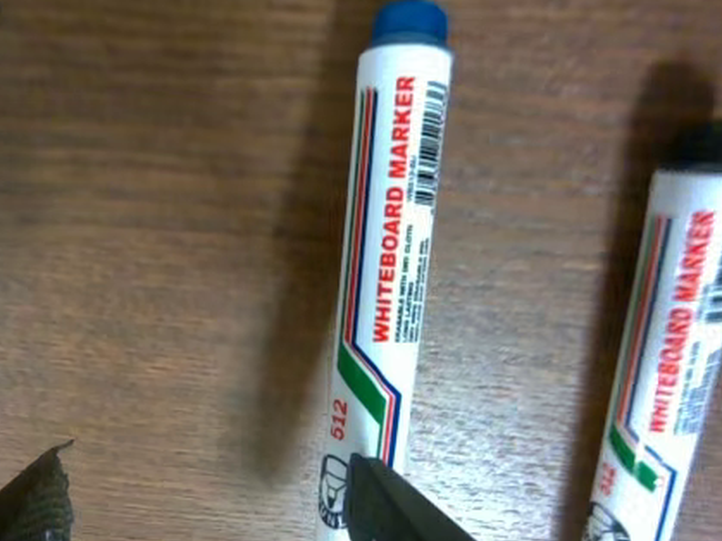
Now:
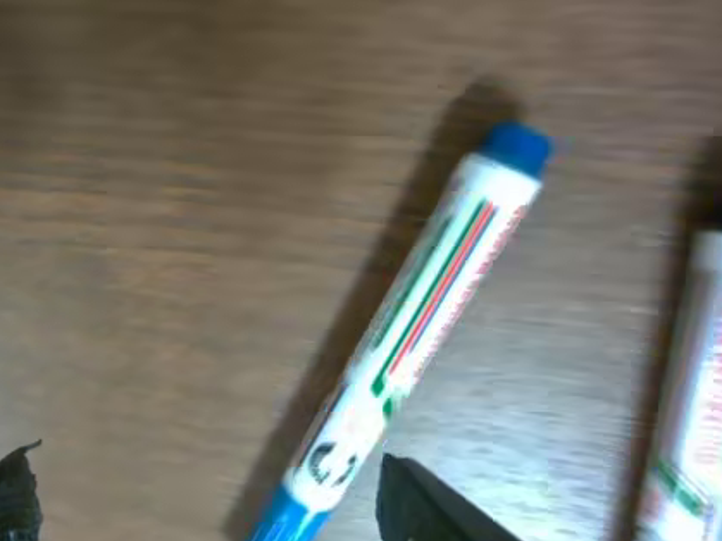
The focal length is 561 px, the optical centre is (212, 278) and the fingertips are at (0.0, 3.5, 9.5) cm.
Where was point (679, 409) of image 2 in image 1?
[635, 375]
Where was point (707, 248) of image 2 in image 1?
[662, 192]
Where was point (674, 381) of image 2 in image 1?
[628, 344]
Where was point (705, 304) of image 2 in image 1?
[661, 255]
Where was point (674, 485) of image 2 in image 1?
[632, 457]
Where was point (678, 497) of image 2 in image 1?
[636, 470]
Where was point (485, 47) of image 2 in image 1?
out of view
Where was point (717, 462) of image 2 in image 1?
[669, 429]
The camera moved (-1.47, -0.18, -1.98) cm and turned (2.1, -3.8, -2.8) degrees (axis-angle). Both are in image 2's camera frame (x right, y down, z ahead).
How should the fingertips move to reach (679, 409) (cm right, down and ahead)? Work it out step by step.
Match in image 1: (635, 375)
Lens distortion: small
Without the rotation = (635, 375) rotated by (-2.1, 3.8, 2.8) degrees = (694, 425)
Shift in y = 425 - 409 = 16 px
Pixels from centre = 425 - 278 = 147 px
Depth = (focal length * move down - pixels from centre * move ahead) / shift = (561 * (-0.18) - 147 * (-1.98)) / 16 = (-100.98 - (-291.06)) / 16 = 190.08 / 16 = 11.9 cm
Right of the camera: about 10.1 cm
Down from the camera: about 2.8 cm
Offset = (right, down, depth) - fingertips = (10.1, 2.8, 11.9) - (0.0, 3.5, 9.5) = (10.1, -0.7, 2.4) cm
Between the fingers? no
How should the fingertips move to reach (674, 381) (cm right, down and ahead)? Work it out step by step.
Match in image 1: (628, 344)
Lens distortion: small, but the point shifts too little to triangulate reliably
Estimated depth: about 12.8 cm
Right of the camera: about 10.7 cm
Down from the camera: about 2.4 cm
Offset = (right, down, depth) - fingertips = (10.7, 2.4, 12.8) - (0.0, 3.5, 9.5) = (10.7, -1.1, 3.3) cm
Between the fingers? no
